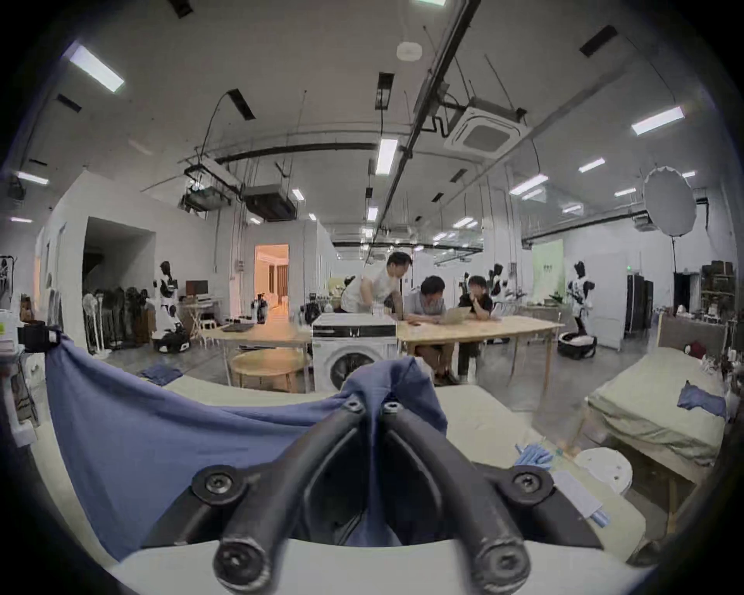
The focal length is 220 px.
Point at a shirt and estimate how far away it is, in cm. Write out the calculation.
Pixel: (414, 304)
Edge pixels: (404, 301), (444, 304)
Apparent span = sqrt((444 - 404)^2 + (304 - 301)^2) = 40 px
True span: about 45.5 cm
Distance from the camera = focal length * true span / apparent span = 220 * 45.5 / 40 = 250.2 cm
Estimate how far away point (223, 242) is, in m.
5.26
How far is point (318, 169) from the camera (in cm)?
690.3
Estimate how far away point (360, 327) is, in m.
1.49
